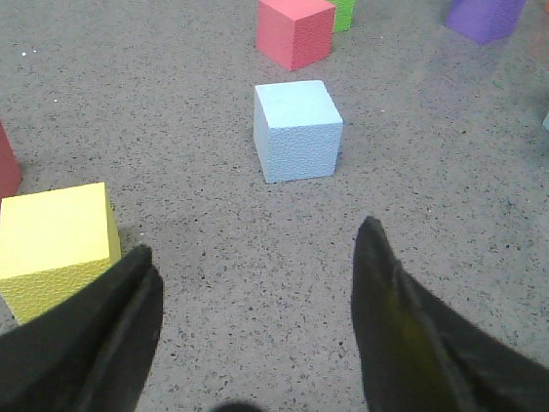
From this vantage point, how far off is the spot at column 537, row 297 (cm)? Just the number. 33.8
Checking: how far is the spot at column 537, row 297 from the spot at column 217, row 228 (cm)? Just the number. 22.9
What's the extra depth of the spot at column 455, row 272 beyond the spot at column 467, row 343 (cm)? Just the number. 26.9
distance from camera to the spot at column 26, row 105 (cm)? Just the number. 45.5
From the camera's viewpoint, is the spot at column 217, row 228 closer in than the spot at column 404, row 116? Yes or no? yes
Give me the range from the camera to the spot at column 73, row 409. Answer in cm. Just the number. 7.6
